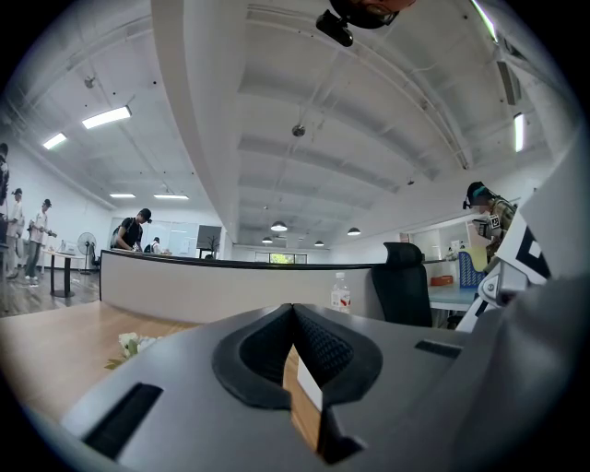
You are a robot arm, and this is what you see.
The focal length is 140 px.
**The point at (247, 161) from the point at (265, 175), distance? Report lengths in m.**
0.67 meters.

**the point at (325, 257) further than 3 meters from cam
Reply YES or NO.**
YES.

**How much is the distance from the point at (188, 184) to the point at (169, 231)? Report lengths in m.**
1.89 meters.

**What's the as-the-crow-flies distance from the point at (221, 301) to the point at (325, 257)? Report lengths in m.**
5.93 meters.

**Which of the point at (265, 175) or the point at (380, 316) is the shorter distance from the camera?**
The point at (380, 316).

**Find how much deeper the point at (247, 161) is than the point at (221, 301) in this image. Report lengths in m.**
2.77 meters.

